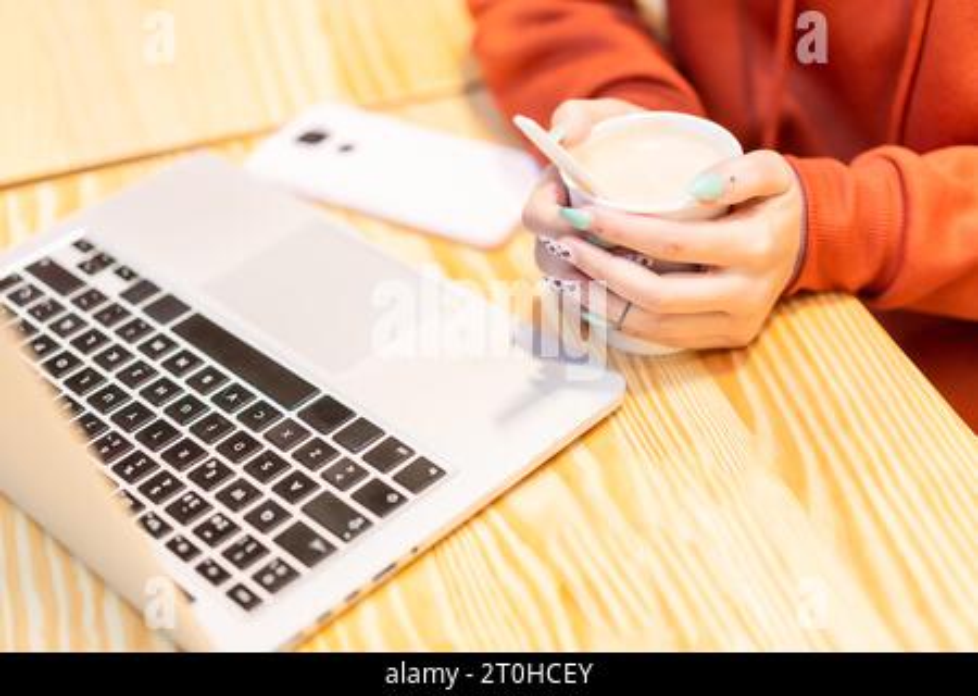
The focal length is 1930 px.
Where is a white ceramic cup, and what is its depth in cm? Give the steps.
Location: (661, 205)
Endpoints: (627, 351), (674, 112)
Size in the image = sqrt((674 - 627)^2 + (351 - 112)^2) = 244 px
True size: about 12.6 cm
Depth = focal length * true size / size in the image = 1930 * 12.6 / 244 = 99.7 cm
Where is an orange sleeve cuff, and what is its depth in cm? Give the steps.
Location: (848, 225)
Endpoints: (846, 166), (848, 290)
Size in the image = sqrt((848 - 846)^2 + (290 - 166)^2) = 124 px
True size: about 6.6 cm
Depth = focal length * true size / size in the image = 1930 * 6.6 / 124 = 102.7 cm
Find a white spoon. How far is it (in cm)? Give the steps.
Location: (557, 153)
Endpoints: (513, 116), (603, 196)
Size in the image = sqrt((603 - 513)^2 + (196 - 116)^2) = 120 px
True size: about 5.9 cm
Depth = focal length * true size / size in the image = 1930 * 5.9 / 120 = 94.9 cm
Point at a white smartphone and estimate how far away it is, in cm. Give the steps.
Location: (400, 172)
Endpoints: (261, 144), (524, 201)
Size in the image = sqrt((524 - 261)^2 + (201 - 144)^2) = 269 px
True size: about 15.8 cm
Depth = focal length * true size / size in the image = 1930 * 15.8 / 269 = 113.4 cm
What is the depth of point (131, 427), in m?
0.960
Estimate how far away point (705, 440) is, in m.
0.976
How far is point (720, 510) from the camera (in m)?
0.939
